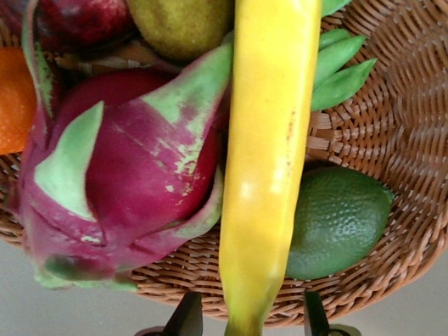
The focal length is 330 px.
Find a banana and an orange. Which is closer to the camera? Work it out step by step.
Banana: pixel (277, 14), depth: about 13.6 cm
Orange: pixel (18, 97), depth: about 17.2 cm
Depths: 13.6 < 17.2
Closer: banana
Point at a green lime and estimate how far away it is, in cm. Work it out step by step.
Location: (344, 204)
Opposite edges: (332, 273), (350, 169)
Span in the image = sqrt((350 - 332)^2 + (273 - 169)^2) = 106 px
Real span: about 6.4 cm
Distance = focal length * real span / span in the image = 330 * 6.4 / 106 = 19.9 cm
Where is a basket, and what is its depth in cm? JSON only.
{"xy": [417, 129], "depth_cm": 20.2}
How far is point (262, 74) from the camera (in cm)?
14.4
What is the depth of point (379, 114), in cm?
22.0
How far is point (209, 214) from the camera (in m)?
0.172
